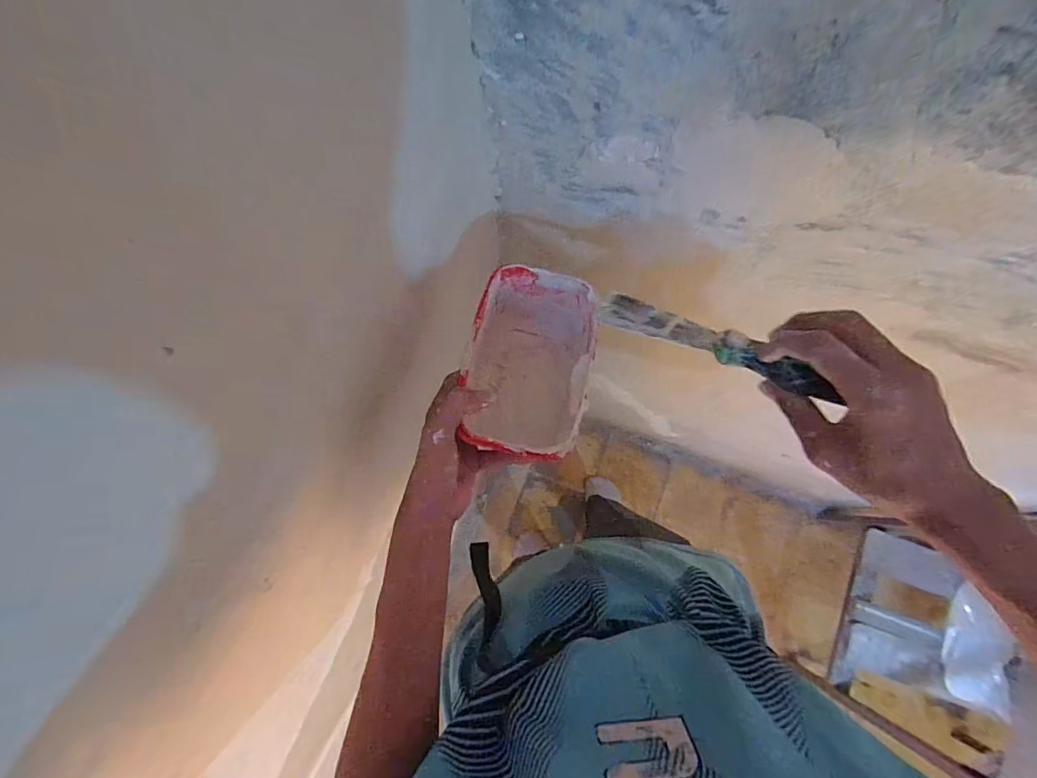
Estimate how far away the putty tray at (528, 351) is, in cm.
41.9
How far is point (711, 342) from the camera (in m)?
0.321
